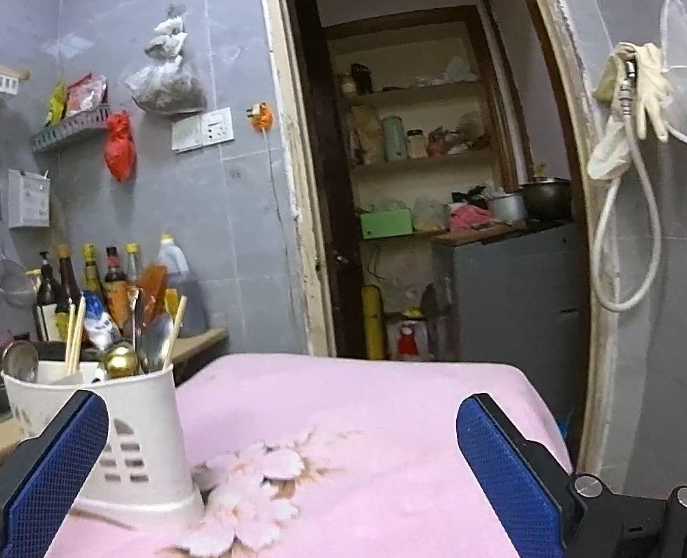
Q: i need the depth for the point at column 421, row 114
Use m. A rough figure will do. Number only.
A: 2.2
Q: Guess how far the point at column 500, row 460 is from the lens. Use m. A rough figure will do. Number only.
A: 0.1
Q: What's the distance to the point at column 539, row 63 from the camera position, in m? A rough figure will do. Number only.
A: 1.4
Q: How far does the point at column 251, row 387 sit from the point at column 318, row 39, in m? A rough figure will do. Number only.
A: 1.7
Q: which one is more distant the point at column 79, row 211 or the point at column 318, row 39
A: point at column 318, row 39
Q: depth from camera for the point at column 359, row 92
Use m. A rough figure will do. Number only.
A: 2.1
